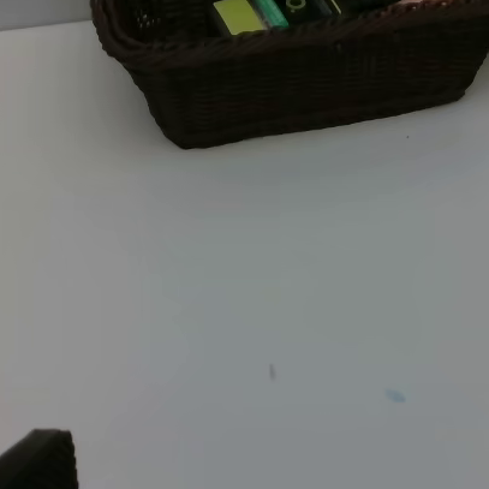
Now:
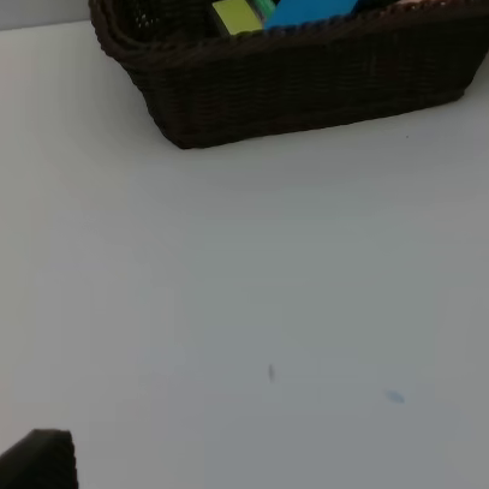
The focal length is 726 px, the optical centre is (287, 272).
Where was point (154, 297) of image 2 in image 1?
[155, 297]
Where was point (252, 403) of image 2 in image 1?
[254, 403]
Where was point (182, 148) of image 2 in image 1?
[183, 148]
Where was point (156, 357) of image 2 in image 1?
[158, 357]
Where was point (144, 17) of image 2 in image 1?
[146, 17]
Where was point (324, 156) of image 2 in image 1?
[326, 156]
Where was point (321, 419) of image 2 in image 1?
[322, 419]
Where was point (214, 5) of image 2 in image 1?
[215, 5]
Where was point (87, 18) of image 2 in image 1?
[88, 18]
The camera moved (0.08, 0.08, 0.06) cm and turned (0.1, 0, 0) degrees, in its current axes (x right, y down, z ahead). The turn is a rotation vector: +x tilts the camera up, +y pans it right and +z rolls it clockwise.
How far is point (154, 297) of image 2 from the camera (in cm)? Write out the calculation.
In image 1: (155, 297)
Lens distortion: small
With the camera's turn undone = (155, 297) rotated by (-0.1, 0, 0) degrees = (155, 298)
Disparity in x = 155 − 154 = 1 px, too small to triangulate
Depth ≈ 44.7 cm
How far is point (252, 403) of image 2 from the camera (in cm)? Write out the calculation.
In image 1: (254, 403)
Lens distortion: small
With the camera's turn undone = (254, 403) rotated by (-0.1, 0, 0) degrees = (254, 404)
Disparity in x = 254 − 252 = 2 px, too small to triangulate
Depth ≈ 40.3 cm
